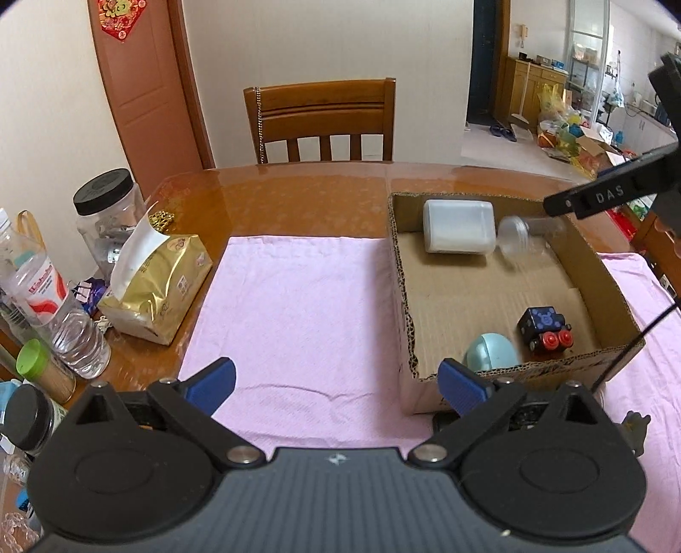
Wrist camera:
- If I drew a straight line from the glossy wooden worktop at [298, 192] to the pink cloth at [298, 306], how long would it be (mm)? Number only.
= 253
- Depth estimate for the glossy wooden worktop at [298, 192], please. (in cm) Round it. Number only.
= 52
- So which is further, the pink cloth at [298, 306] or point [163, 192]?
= point [163, 192]
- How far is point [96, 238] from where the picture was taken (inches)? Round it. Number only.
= 13
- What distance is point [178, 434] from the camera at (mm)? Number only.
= 70
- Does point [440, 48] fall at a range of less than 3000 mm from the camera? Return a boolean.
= True
